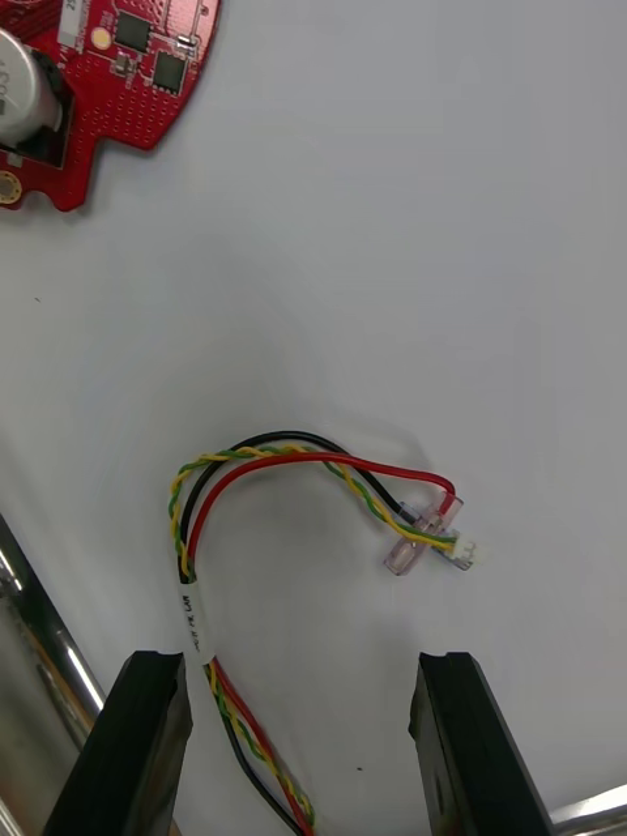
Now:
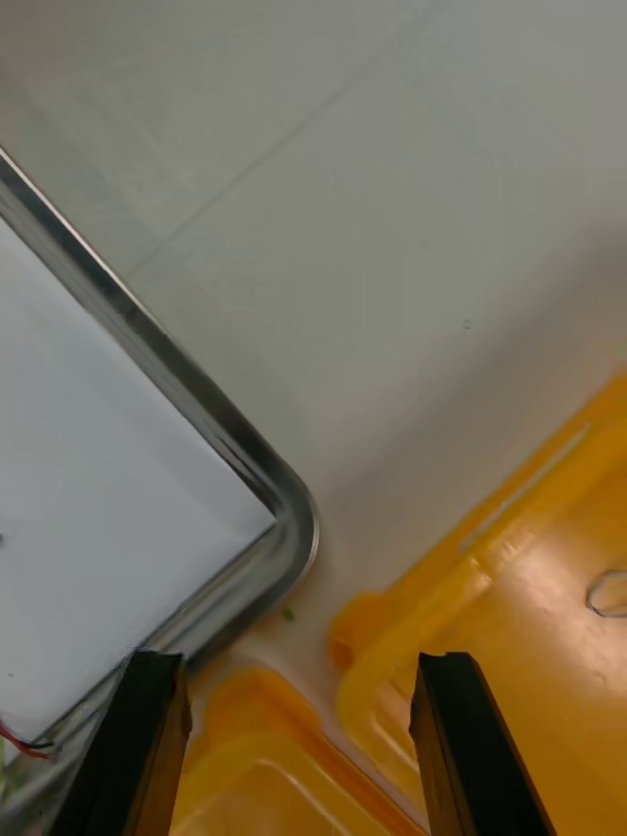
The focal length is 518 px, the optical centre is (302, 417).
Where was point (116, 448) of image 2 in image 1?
out of view
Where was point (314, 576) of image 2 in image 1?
out of view
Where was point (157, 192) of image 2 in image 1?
out of view
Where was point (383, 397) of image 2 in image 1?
out of view
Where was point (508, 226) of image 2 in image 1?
out of view
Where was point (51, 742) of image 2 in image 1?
out of view
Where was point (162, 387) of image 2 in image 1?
out of view
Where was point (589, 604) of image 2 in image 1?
out of view
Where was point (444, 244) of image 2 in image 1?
out of view
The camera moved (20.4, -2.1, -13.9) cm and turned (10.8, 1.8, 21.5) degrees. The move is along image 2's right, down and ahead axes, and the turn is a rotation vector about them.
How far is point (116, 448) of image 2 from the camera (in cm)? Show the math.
Same point in image 1: out of view, so can't triangulate
Estimated depth ≈ 26.7 cm
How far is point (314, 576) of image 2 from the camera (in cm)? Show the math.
Same point in image 1: out of view, so can't triangulate
Estimated depth ≈ 28.3 cm
